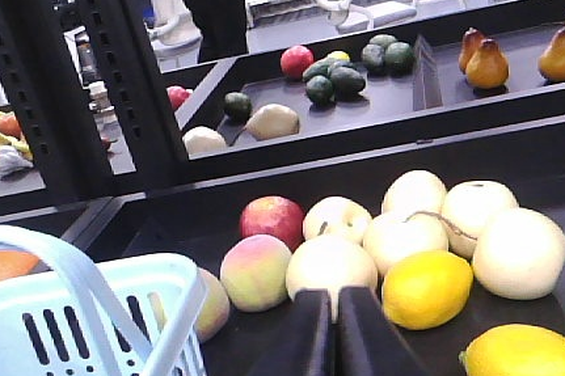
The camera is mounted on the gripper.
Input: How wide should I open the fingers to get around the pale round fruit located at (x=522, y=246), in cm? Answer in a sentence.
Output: For the pale round fruit located at (x=522, y=246), the width is 7.1 cm.
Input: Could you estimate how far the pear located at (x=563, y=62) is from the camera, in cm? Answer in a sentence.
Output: The estimated depth of the pear located at (x=563, y=62) from the camera is 109.7 cm.
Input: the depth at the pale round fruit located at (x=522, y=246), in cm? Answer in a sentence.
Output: The camera is separated from the pale round fruit located at (x=522, y=246) by 55.4 cm.
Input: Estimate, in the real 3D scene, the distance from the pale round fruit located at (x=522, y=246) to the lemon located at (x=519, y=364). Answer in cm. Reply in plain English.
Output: Straight-line distance, the pale round fruit located at (x=522, y=246) to the lemon located at (x=519, y=364): 14.1 cm.
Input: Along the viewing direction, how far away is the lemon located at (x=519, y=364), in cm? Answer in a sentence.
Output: The lemon located at (x=519, y=364) lies at roughly 43.6 cm from the camera.
